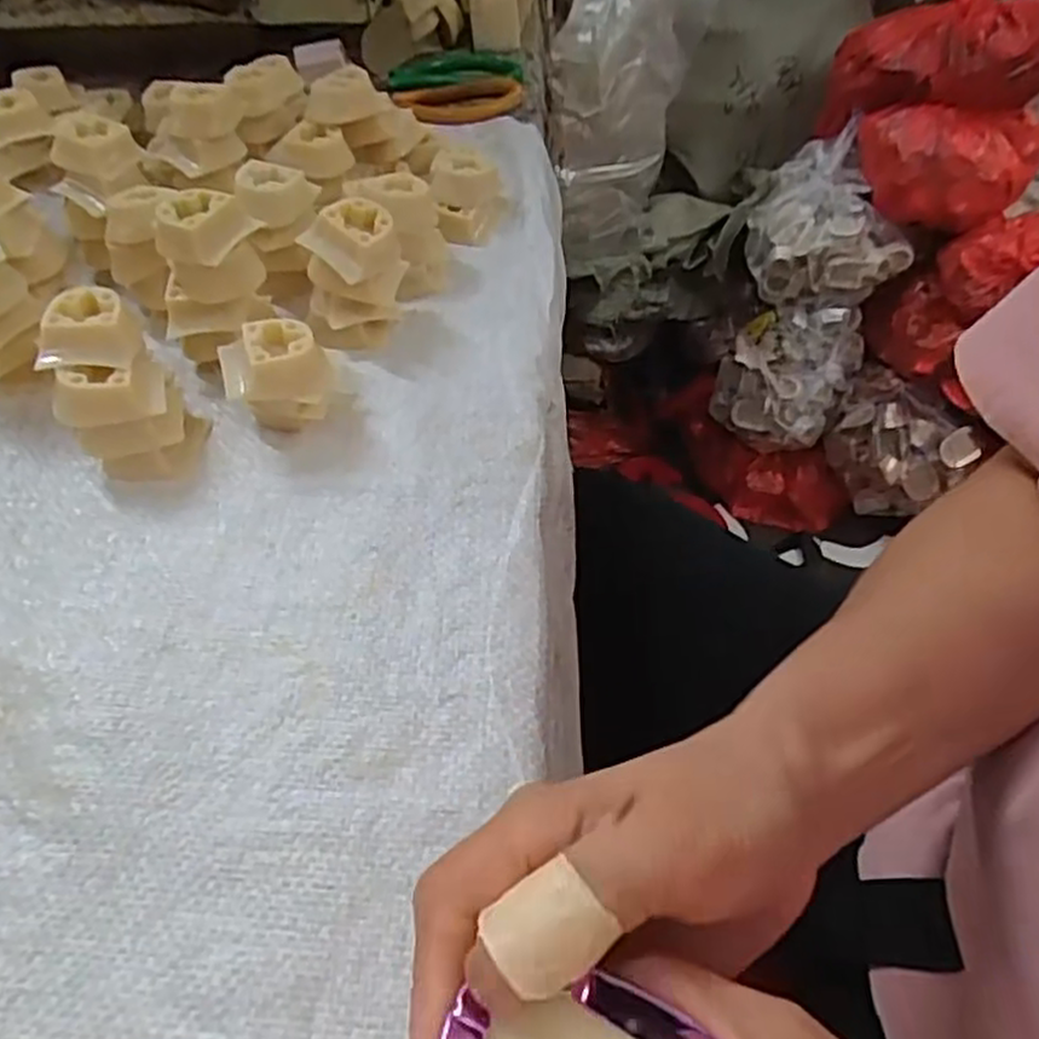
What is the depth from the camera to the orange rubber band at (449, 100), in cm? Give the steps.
Opposite edges: (398, 105), (523, 86)
Real size across the view ≈ 9.2 cm
Size in pixels = √((523 − 398)² + (105 − 86)²) = 126 px
Focal length ≈ 830 px
Depth = focal length × real size ÷ size in pixels = 830 × 9.2 ÷ 126 = 60.6 cm
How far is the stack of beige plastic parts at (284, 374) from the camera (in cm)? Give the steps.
Opposite edges: (221, 372), (336, 373)
Real size across the view ≈ 5.2 cm
Size in pixels = √((336 − 221)² + (373 − 372)²) = 115 px
Depth = focal length × real size ÷ size in pixels = 830 × 5.2 ÷ 115 = 37.5 cm
